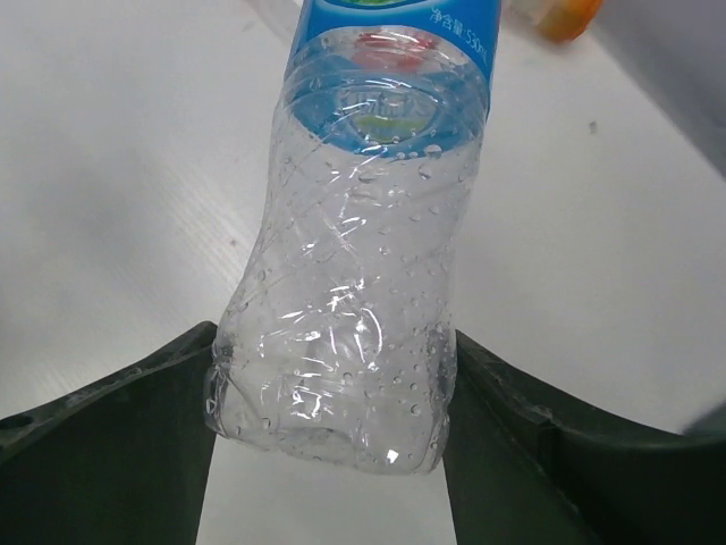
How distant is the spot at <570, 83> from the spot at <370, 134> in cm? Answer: 42.3cm.
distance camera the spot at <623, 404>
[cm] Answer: 41.6cm.
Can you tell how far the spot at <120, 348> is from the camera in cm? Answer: 35.3cm.
